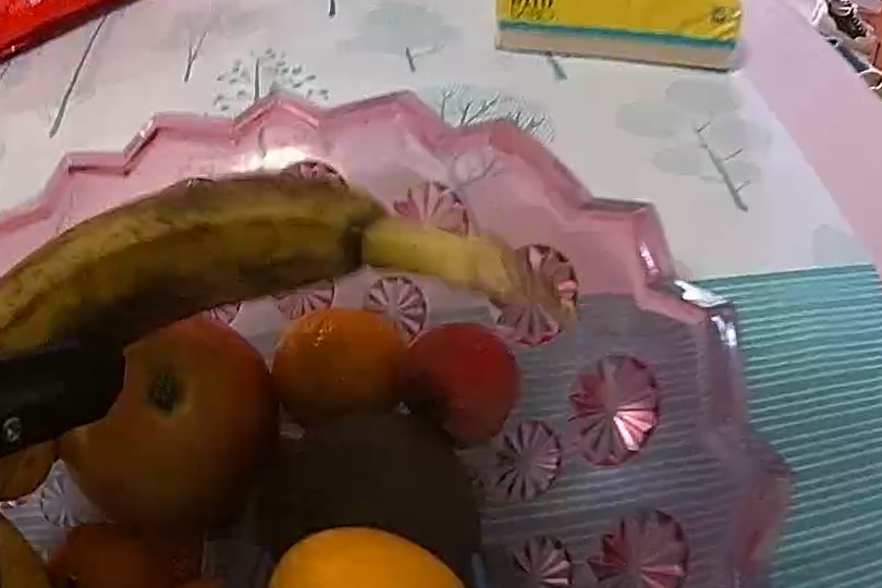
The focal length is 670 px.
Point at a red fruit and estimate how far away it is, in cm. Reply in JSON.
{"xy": [466, 378], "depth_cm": 16.9}
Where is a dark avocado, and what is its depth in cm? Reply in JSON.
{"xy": [368, 467], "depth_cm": 15.3}
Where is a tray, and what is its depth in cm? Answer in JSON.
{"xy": [671, 404], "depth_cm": 14.9}
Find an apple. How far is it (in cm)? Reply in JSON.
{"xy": [173, 425], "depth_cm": 17.0}
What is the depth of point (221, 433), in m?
0.173
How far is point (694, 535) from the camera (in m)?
0.131
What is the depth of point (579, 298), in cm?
17.6
